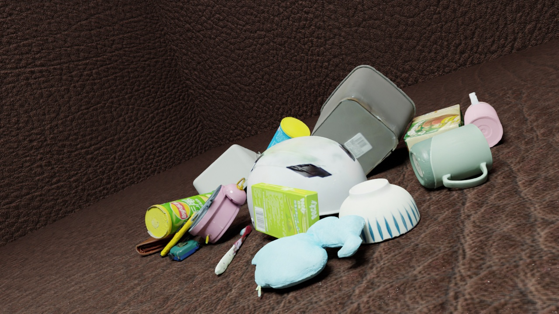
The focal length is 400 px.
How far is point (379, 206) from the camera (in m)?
0.558
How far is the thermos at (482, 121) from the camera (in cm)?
84.6
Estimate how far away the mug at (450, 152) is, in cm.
65.1
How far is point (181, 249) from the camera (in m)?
0.799
